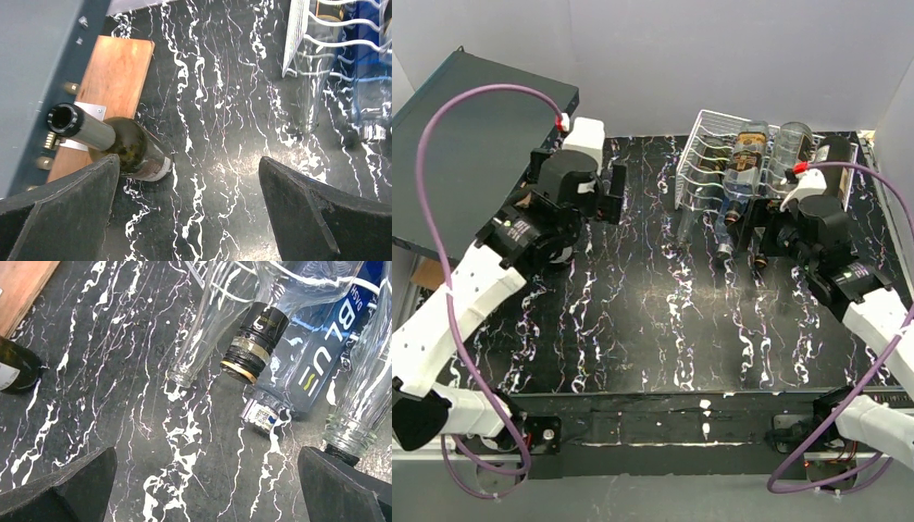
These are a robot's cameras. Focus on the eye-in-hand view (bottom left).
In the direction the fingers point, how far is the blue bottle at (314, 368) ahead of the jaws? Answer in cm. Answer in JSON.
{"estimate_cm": 14.2}
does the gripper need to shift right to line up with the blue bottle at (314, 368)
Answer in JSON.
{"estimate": true}
